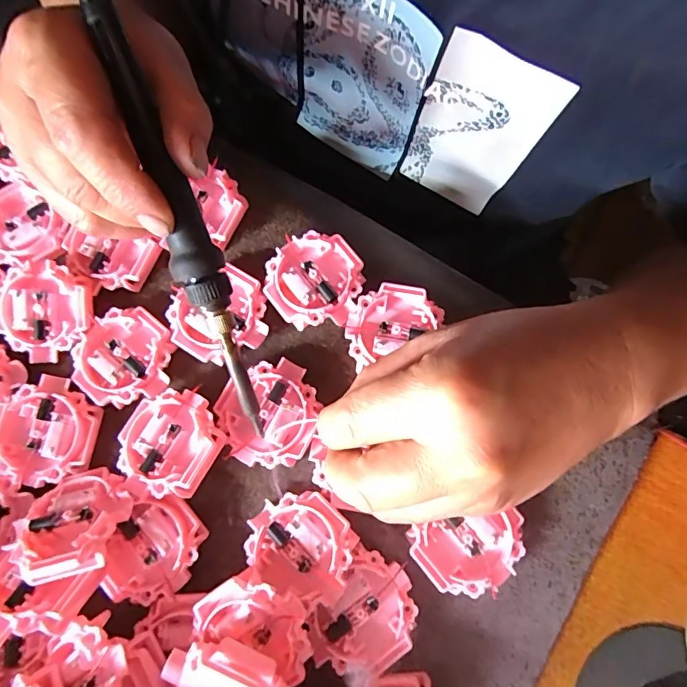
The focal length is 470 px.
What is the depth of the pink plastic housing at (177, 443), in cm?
23.7
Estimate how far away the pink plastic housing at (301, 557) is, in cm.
22.5
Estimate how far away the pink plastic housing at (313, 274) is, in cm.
26.5
